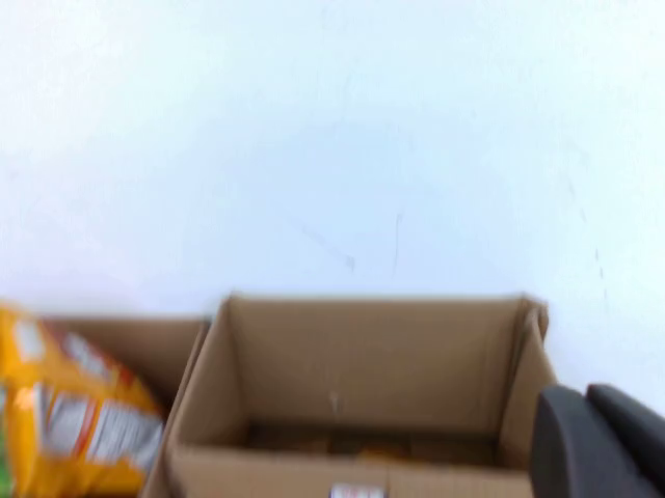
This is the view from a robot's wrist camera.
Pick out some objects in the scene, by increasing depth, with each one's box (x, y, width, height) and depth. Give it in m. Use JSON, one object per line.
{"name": "orange snack bag", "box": [0, 306, 163, 192], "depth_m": 0.467}
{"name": "brown cardboard box", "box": [46, 317, 164, 181], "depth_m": 0.620}
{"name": "brown cardboard box", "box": [168, 297, 388, 201], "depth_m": 0.630}

